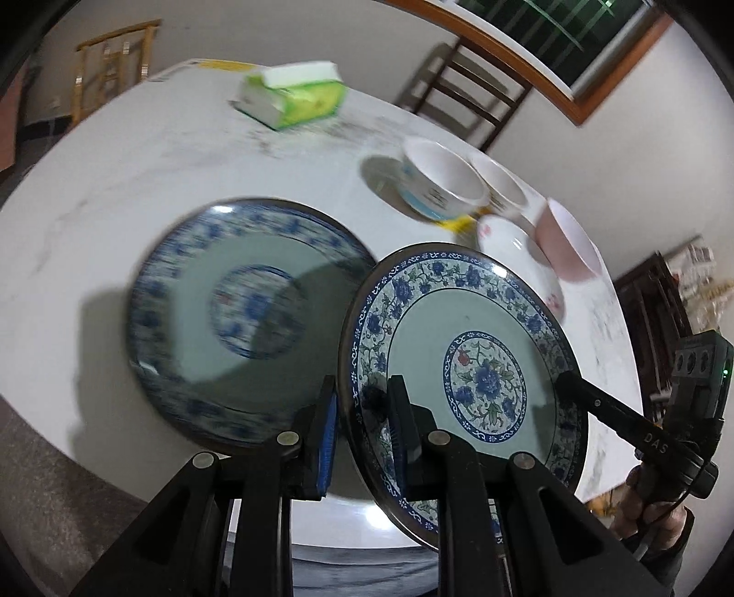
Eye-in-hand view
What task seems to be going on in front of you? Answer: A large blue-patterned plate is being handled with grippers above a table, seemingly to move or arrange the dishes.
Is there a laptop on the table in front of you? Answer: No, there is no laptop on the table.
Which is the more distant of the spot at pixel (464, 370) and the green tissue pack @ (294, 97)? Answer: The green tissue pack @ (294, 97) is deeper.
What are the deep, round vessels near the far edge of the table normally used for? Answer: They are bowls, normally used for holding food such as soup or rice.
